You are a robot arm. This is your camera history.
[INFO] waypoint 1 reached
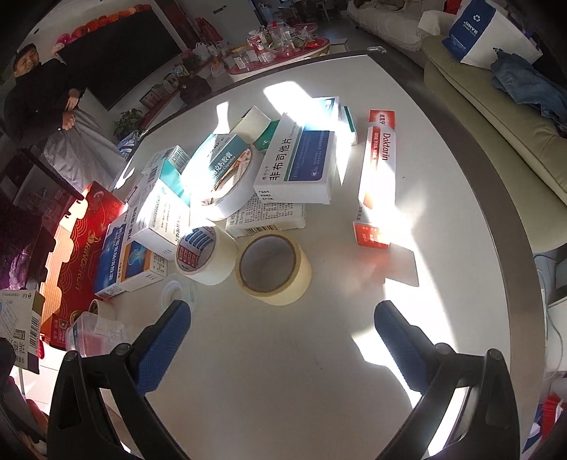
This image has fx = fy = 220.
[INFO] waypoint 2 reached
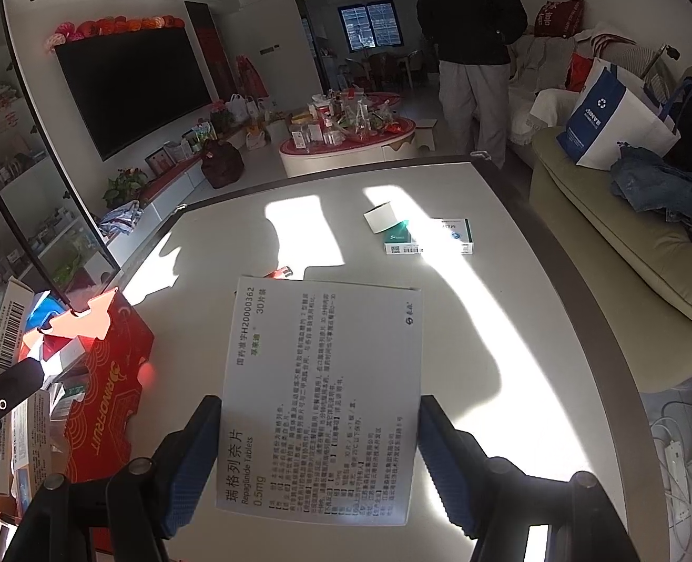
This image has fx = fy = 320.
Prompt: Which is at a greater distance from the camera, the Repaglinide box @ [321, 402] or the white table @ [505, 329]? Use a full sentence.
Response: Given the Repaglinide box @ [321, 402] and the white table @ [505, 329], the farther one from the lens is the white table.

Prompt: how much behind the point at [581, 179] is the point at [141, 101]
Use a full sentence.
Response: Measured from the camera, the point at [141, 101] sits behind the point at [581, 179] by 1.293 m.

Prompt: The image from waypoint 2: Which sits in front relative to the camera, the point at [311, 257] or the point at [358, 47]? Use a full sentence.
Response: The nearer to the camera, of the point at [311, 257] and the point at [358, 47], is the point at [311, 257].

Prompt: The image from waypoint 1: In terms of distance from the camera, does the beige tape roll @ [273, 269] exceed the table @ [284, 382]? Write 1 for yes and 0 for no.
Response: 1

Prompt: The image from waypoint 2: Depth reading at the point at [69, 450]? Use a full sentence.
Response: In camera coordinates, the point at [69, 450] has a depth of 0.165 m.

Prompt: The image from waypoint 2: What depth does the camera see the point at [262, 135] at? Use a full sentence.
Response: Judging by eye, the point at [262, 135] is 3.322 m from the camera.

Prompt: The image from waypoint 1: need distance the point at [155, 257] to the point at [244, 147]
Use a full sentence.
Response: The actual distance between the point at [155, 257] and the point at [244, 147] is close to 0.146 m.

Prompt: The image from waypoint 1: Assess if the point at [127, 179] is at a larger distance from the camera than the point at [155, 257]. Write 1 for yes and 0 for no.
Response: 1

